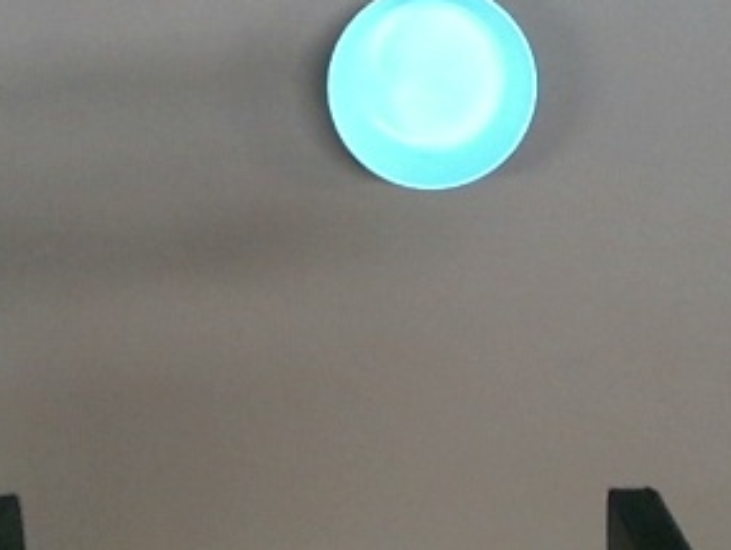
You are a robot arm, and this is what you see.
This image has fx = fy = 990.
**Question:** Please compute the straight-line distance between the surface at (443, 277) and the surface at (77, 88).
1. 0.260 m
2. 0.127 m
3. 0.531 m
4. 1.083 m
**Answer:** 1

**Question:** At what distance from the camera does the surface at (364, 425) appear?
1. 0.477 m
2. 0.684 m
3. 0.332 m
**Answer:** 2

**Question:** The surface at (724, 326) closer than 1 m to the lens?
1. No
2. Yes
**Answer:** 2

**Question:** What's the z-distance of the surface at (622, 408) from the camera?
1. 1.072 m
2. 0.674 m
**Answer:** 2

